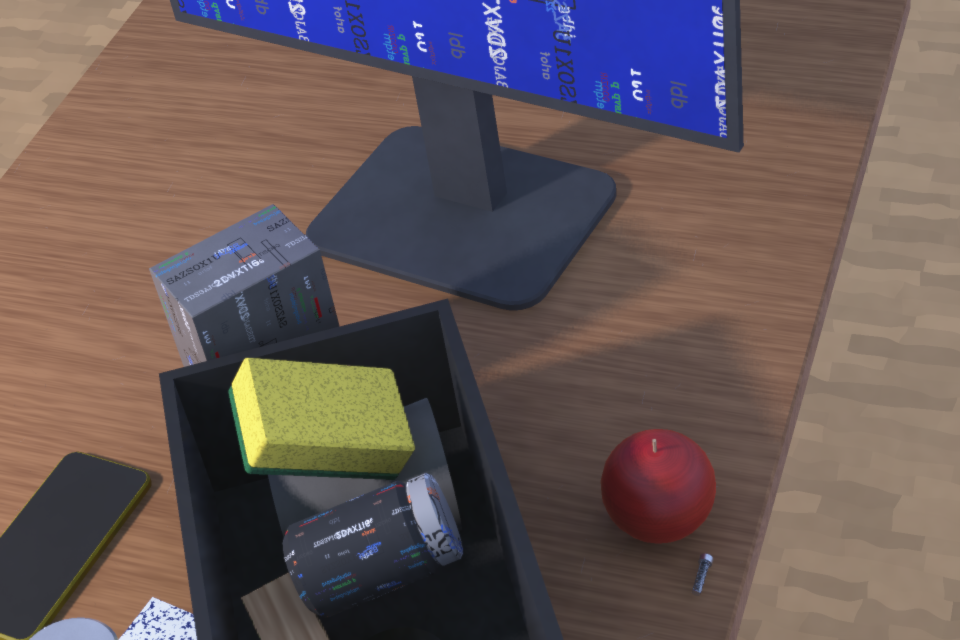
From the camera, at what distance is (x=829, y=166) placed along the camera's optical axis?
1.388 meters

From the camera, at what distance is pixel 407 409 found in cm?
113.0

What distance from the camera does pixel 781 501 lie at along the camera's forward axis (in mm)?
2193

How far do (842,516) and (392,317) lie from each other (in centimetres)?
116.7

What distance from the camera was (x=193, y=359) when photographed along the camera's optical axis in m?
1.183

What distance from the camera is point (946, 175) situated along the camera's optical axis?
2603 millimetres

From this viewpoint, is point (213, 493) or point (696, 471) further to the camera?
point (213, 493)

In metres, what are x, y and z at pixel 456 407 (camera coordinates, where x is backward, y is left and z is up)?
(-1.215, 0.017, -0.062)

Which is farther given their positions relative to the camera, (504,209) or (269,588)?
(504,209)

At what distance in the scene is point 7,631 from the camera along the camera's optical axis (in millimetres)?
1142

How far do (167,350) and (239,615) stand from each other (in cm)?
27.6

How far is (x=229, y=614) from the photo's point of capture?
1103mm

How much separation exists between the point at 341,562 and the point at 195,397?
198 millimetres

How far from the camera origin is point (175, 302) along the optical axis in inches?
44.86

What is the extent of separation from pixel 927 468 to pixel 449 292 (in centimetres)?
107.8

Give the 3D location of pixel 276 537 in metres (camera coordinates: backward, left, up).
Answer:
(-1.177, 0.140, -0.150)

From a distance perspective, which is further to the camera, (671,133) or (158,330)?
(158,330)
